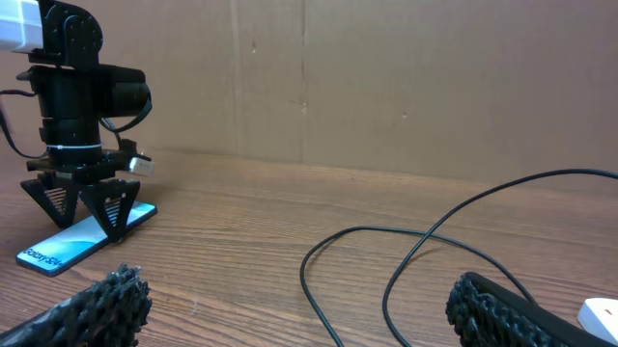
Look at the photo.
**For the phone at pixel <59, 252> to end up horizontally centred in the image, which way sideways does it need to move?**
right

**Relative to the gripper, is the white adapter at pixel <597, 317> on the right or the left in this photo?**
right

**The white adapter at pixel <597, 317> is the goal: which vertical direction on screen gets the phone at pixel <59, 252> there?**
down

